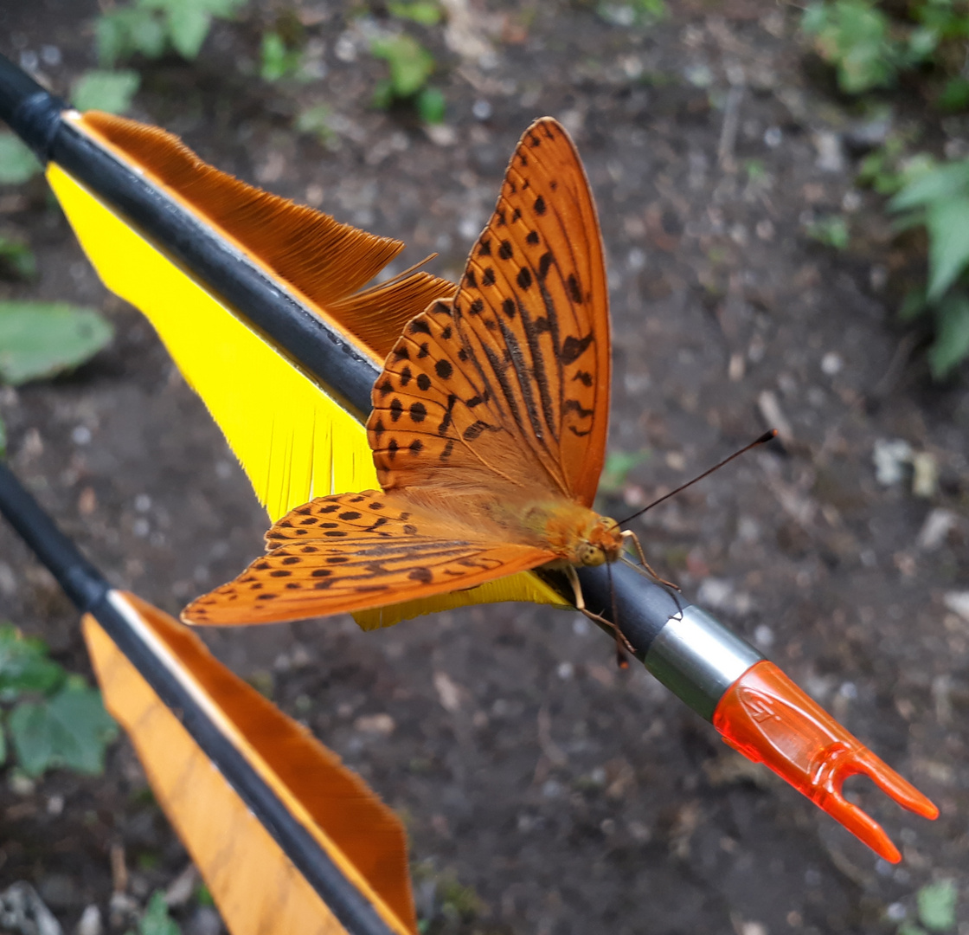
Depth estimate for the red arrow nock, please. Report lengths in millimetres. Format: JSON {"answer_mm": 98}
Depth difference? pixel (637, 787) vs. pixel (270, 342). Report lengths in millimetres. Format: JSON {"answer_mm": 66}
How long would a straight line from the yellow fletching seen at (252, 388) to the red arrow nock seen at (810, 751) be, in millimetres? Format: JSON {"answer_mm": 68}
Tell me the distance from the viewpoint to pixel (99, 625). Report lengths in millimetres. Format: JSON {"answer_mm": 152}
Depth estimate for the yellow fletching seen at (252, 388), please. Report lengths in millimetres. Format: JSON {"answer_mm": 131}
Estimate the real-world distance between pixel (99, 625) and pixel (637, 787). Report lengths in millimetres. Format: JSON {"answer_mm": 90}
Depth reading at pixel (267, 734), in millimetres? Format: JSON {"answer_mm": 142}
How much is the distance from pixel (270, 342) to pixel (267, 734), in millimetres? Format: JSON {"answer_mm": 47}
